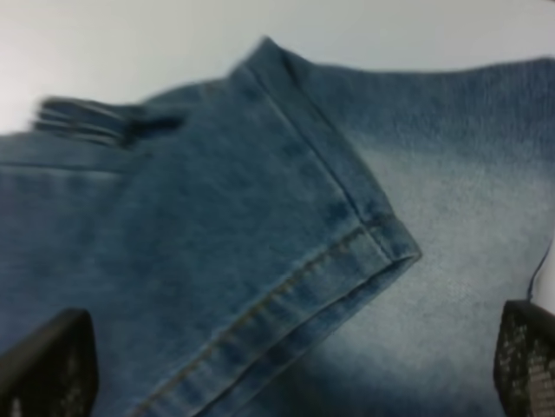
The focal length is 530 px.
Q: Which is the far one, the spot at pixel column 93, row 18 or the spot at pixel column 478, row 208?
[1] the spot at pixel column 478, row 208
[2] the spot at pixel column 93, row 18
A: 2
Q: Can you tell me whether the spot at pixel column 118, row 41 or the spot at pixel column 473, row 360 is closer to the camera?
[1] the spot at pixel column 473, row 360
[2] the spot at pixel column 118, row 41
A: 1
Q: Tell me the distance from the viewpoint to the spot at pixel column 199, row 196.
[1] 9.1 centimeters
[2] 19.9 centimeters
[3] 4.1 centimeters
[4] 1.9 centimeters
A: 2
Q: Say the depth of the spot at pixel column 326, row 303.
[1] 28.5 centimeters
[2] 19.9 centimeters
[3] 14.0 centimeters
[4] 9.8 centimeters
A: 2
